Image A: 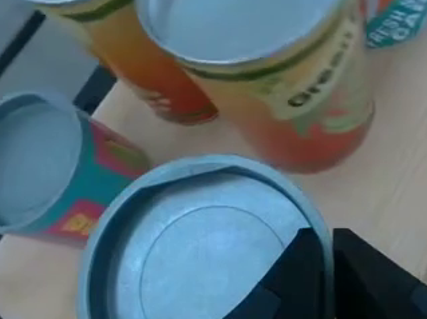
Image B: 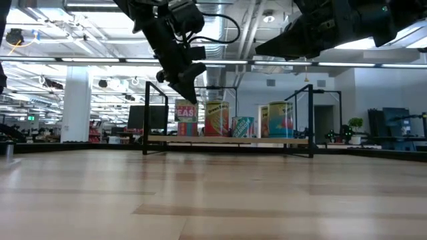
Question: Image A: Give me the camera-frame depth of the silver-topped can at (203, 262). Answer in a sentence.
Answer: That's 12cm.

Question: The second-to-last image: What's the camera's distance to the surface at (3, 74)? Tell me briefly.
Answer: Maybe 162cm.

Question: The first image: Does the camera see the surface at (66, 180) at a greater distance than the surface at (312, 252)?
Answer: Yes.

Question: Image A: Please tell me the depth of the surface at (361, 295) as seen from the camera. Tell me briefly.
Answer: 7cm, roughly.

